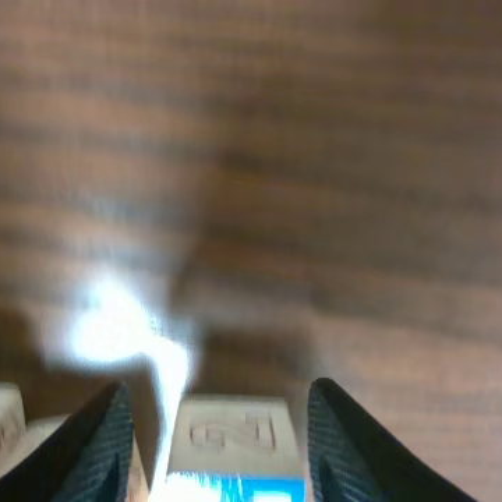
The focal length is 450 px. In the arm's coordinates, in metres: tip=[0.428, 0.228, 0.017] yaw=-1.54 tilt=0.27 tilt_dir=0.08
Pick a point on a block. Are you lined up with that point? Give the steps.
Block: pixel (234, 462)
Going straight down, the gripper lands at: (214, 363)
Offset right in the picture ≈ 0.005 m
Offset up in the picture ≈ -0.009 m
Picture right, in the arm's axes = (cos(yaw), sin(yaw)) = (cos(-1.54), sin(-1.54)) = (0.031, -1.000)
Picture up, in the arm's axes = (-sin(yaw), cos(yaw)) = (1.000, 0.031)
Move = offset right × picture right + offset up × picture up = 0.005 × (0.031, -1.000) + (-0.009) × (1.000, 0.031) = (-0.009, -0.005) m
Target = tip + move = (0.428, 0.228) + (-0.009, -0.005) = (0.419, 0.223) m
Distance to move = √((-0.009)² + (-0.005)²) = 0.010 m
Lined up (within 0.02 m)? 0.010 < 0.02, so yes
